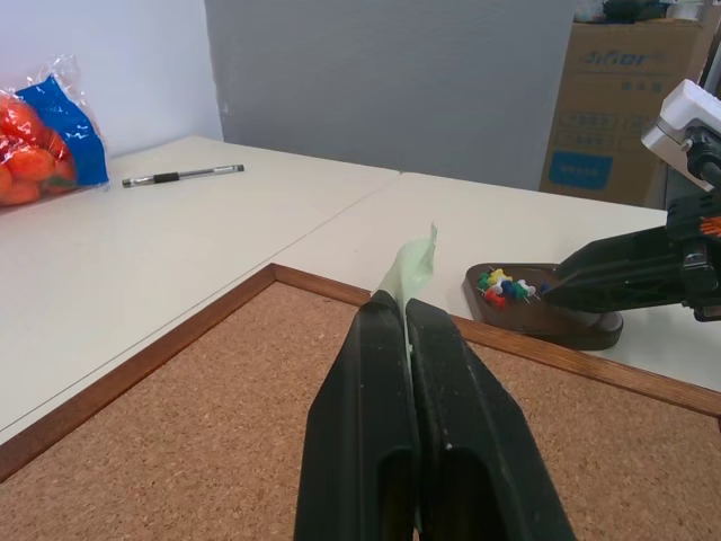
the green note at (x=414, y=262) depth value:
10.1 cm
the surface at (x=639, y=264) depth value:
23.8 cm
the surface at (x=424, y=371) depth value:
6.8 cm
the surface at (x=295, y=378) depth value:
23.4 cm
the surface at (x=291, y=463) depth value:
18.8 cm
